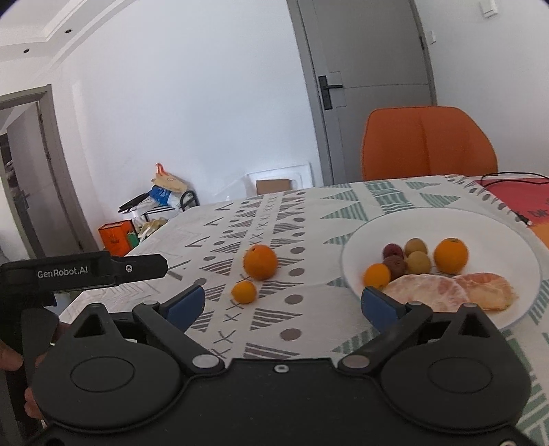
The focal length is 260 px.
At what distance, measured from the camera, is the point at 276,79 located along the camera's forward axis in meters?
1.524

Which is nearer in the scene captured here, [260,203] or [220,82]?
[260,203]

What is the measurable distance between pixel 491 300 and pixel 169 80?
7.124 feet

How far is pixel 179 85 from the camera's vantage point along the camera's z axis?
63.88 inches

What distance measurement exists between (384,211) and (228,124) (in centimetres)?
158.7

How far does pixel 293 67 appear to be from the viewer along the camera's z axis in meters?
1.475

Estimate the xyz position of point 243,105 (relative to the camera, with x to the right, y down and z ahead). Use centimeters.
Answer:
(-27.1, -85.3, 162.3)

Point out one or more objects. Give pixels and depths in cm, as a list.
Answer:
- white plate (442, 219): 26.4 cm

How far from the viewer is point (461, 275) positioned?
0.180m

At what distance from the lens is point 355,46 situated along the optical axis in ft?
4.419

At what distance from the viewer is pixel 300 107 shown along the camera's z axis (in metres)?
1.564

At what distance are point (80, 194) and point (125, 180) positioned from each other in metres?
0.647

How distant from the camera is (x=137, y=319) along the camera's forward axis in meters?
0.073

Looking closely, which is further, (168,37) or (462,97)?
(168,37)

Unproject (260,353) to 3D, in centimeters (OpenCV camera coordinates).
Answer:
(-1.8, 10.1, 18.9)

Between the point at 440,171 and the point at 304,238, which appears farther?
the point at 440,171

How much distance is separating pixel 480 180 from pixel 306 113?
4.389ft

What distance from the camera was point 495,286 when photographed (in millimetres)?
154
